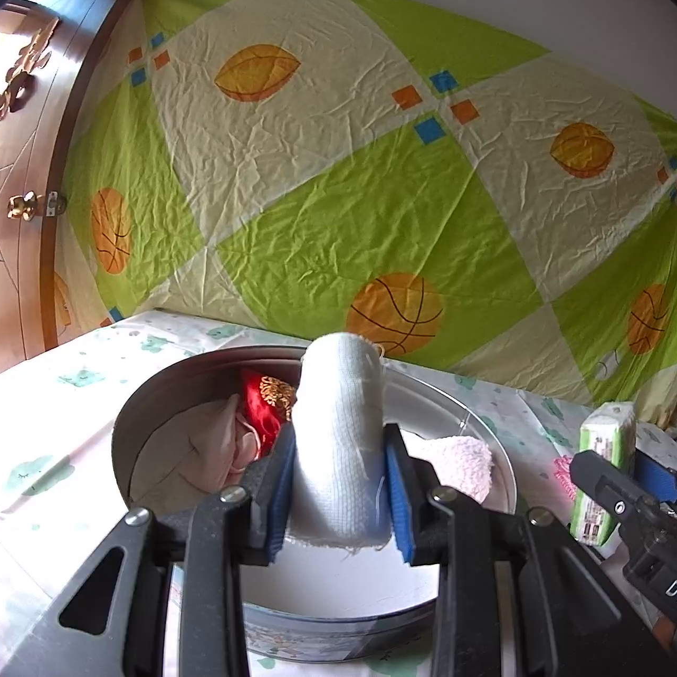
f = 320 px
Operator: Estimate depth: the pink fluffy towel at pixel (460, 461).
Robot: Maybe 20.2 cm.
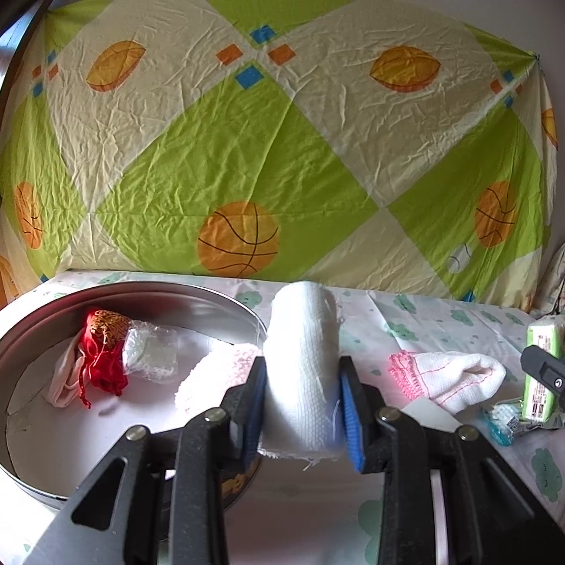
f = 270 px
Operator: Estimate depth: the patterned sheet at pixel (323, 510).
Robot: Maybe 13.1 cm.
